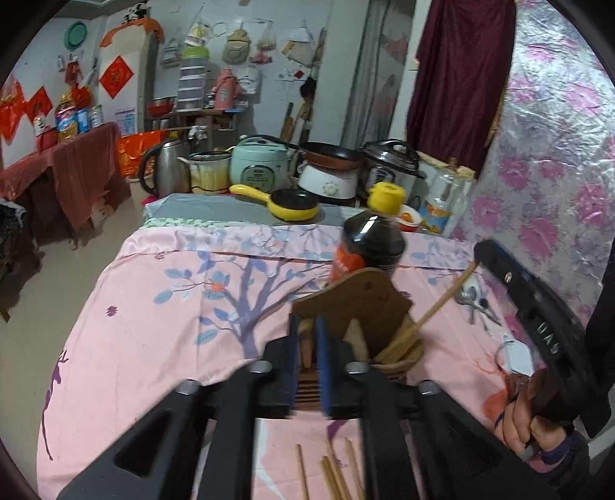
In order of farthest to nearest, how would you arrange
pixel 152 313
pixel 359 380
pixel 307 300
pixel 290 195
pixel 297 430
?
pixel 290 195 → pixel 152 313 → pixel 297 430 → pixel 307 300 → pixel 359 380

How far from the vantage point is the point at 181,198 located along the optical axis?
0.70 metres

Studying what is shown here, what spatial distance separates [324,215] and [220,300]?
1.461 feet

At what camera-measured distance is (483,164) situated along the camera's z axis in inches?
21.32

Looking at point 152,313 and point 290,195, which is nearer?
point 152,313

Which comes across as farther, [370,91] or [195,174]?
[370,91]

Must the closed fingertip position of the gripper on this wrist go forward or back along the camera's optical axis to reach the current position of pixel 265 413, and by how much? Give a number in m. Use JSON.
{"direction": "back", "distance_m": 0.069}

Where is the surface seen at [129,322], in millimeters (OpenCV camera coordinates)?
(-313, 105, 317)

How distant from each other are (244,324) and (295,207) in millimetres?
393

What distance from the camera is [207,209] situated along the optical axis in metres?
0.66

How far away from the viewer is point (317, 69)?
1.65 metres

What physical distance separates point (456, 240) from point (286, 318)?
0.65 m

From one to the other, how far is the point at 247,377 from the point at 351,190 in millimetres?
859

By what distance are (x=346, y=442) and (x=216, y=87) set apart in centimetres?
220.0

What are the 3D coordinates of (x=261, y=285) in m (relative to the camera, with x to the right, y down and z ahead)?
(-0.090, 0.045, 0.448)

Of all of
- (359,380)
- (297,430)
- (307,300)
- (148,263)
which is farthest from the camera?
(148,263)

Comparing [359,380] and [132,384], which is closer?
[359,380]

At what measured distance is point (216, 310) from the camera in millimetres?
382

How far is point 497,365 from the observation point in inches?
13.56

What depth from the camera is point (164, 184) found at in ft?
2.40

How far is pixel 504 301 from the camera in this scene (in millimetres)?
516

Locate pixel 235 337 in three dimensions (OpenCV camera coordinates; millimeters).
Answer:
(-115, 120, 347)

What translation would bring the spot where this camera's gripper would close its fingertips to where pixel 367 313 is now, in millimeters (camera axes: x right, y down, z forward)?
(66, 23, 124)

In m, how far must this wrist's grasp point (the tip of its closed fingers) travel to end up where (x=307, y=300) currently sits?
0.10

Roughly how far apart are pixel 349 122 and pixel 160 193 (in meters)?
1.81

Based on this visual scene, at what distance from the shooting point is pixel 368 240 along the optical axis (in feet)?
0.76

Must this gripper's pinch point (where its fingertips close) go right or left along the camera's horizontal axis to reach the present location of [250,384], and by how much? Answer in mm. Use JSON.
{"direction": "left", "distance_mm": 18}
